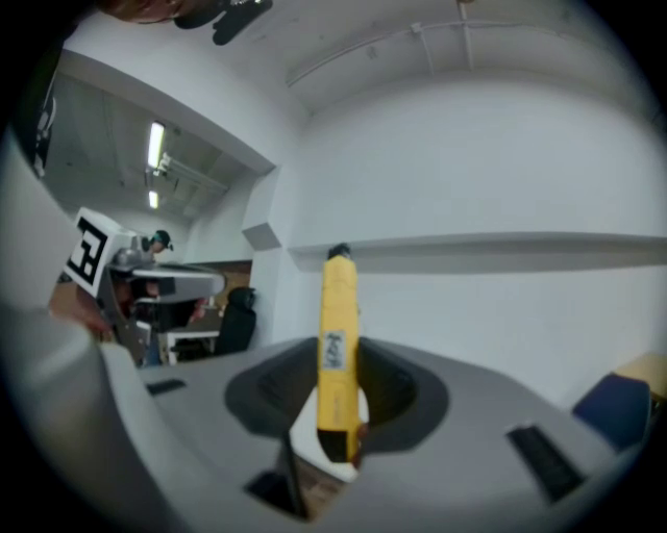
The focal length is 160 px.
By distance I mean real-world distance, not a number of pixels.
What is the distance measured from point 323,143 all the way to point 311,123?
1.718ft

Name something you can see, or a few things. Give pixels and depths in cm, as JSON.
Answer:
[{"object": "knife", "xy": [339, 323], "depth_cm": 11.1}]

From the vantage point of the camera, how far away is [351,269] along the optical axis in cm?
13.0

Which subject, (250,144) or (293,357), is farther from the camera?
(250,144)

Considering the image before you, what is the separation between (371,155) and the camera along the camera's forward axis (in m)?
0.819

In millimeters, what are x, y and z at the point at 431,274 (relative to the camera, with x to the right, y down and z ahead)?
(462, 52, 686)

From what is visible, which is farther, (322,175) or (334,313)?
(322,175)

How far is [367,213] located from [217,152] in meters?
2.732

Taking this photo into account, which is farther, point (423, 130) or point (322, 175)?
point (322, 175)

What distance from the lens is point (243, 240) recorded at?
152.4 centimetres

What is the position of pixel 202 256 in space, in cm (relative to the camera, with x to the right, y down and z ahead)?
(-250.2, -13.2, 243.1)

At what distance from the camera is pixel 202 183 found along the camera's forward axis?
6.638 ft

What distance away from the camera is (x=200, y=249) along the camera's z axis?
2.644m

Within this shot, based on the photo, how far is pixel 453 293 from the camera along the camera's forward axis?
2.029 feet

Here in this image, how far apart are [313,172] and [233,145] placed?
2.062ft

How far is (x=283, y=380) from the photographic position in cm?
7.2

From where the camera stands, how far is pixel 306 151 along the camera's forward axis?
1177mm
